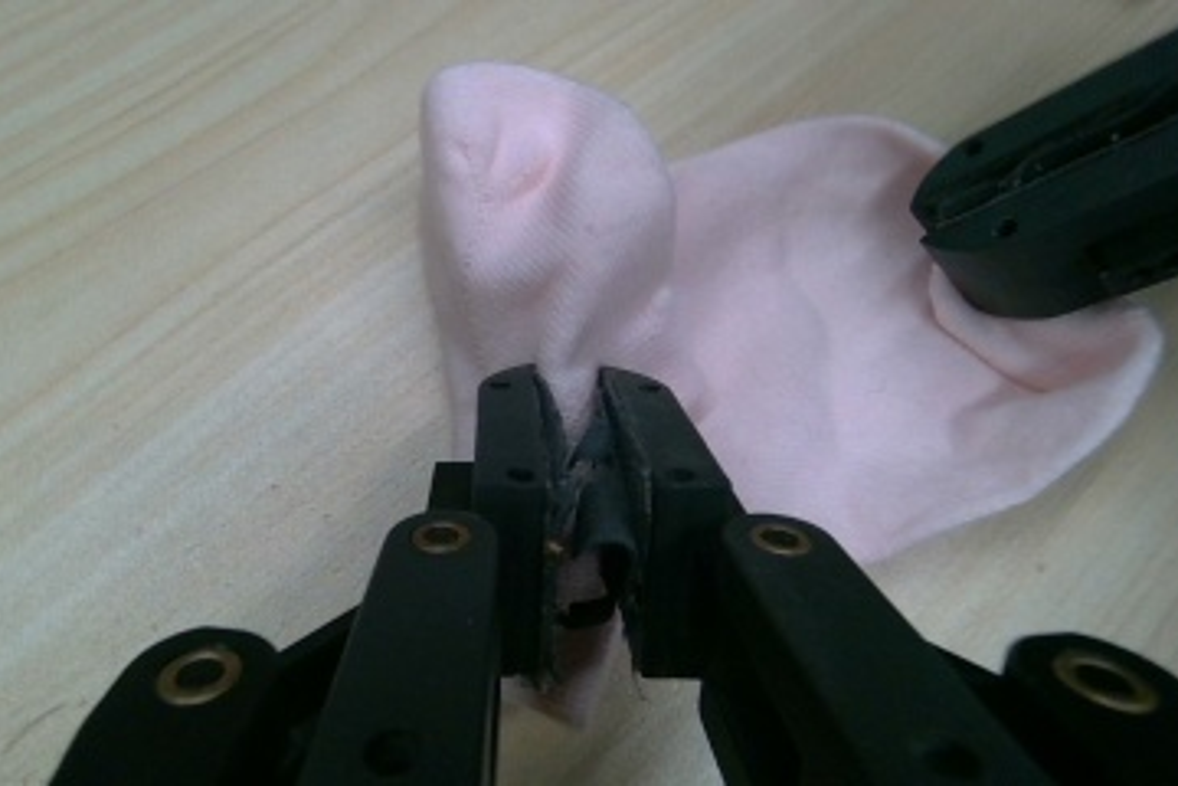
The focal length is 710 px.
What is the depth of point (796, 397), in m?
0.105
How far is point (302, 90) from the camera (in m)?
0.148
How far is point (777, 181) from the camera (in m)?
0.121
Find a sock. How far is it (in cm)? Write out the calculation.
Position in the image: (796, 329)
Edge pixels: (423, 225), (1133, 407)
Size in pixels = sqrt((1133 - 423)^2 + (407 - 225)^2) = 733 px
Actual size: about 11.4 cm
Depth = focal length * actual size / size in pixels = 710 * 11.4 / 733 = 11.0 cm
